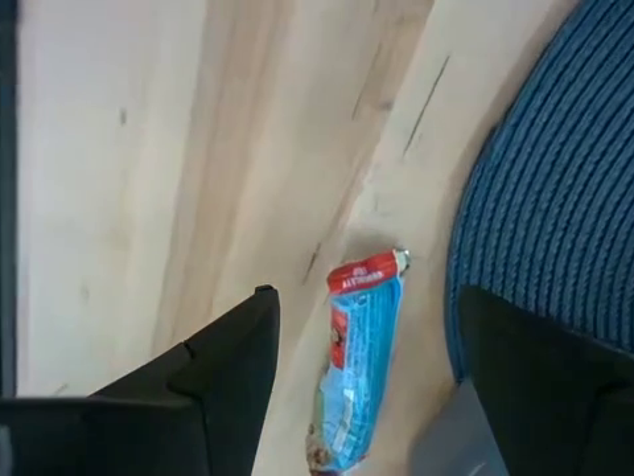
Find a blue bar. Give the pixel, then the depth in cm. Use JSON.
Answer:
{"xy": [357, 341], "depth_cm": 17.3}

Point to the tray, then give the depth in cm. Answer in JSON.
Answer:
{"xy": [630, 198], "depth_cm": 15.5}

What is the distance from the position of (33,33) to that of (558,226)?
0.210 metres

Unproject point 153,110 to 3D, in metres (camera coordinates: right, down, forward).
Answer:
(-0.062, -0.049, 0.167)

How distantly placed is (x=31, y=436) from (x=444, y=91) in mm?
150

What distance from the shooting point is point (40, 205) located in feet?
0.630

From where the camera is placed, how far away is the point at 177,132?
0.170 meters

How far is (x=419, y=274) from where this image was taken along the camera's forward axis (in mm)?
182

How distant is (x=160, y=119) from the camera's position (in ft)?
0.552

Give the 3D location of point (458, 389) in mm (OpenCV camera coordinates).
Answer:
(68, 72, 203)

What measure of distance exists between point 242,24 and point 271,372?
0.387 ft

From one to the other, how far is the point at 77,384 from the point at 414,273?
0.622 feet

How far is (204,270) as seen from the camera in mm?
195

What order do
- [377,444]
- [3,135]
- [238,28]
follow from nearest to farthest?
[238,28] < [3,135] < [377,444]

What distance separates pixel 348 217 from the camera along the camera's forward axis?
0.175 metres

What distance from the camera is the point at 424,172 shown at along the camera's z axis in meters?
0.163

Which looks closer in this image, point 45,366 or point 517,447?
point 517,447

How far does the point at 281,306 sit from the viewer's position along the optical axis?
198mm

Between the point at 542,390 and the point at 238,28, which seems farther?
the point at 238,28
